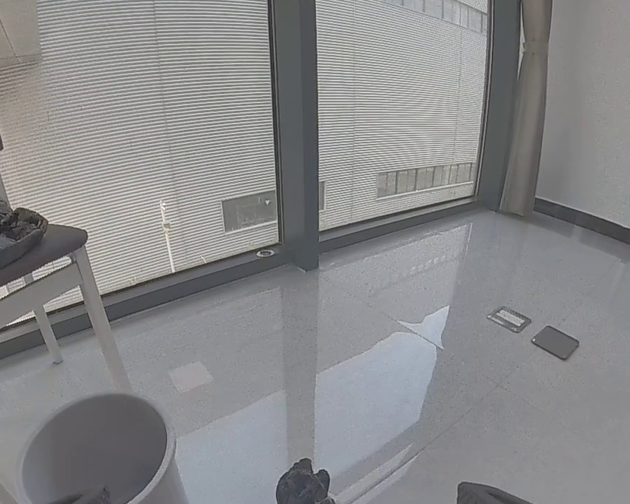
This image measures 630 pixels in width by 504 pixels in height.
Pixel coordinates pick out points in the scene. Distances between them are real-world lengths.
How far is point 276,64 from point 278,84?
2.76 inches

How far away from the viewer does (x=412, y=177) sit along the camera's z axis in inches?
74.74

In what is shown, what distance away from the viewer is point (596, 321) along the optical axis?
1.10 metres

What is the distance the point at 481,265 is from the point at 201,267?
3.724 feet

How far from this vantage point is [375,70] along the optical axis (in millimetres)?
1541

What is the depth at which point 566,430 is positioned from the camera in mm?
686

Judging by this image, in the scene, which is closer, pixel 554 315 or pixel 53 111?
pixel 53 111

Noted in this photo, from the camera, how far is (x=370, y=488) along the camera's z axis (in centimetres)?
58.2

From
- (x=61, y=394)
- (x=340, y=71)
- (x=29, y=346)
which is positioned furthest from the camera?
(x=340, y=71)

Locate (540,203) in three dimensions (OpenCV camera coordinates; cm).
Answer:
(149.5, -35.6, 225.8)

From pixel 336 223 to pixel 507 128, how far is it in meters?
1.32

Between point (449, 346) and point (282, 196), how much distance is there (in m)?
0.81

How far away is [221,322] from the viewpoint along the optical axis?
1.08 m

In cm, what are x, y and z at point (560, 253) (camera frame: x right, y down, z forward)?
(122.2, -2.5, 165.1)

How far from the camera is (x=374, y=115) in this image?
63.56 inches

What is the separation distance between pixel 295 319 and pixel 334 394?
0.33 metres

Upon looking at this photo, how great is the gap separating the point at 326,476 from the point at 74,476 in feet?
1.35

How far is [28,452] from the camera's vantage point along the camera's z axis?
0.36 meters

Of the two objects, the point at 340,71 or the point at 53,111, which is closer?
the point at 53,111

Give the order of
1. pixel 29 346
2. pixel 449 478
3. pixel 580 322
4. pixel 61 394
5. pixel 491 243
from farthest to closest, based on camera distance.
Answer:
pixel 491 243
pixel 580 322
pixel 29 346
pixel 61 394
pixel 449 478

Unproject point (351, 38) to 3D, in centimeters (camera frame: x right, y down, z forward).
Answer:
(15.9, -87.4, 141.7)

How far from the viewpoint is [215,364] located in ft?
2.95

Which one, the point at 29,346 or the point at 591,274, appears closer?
the point at 29,346
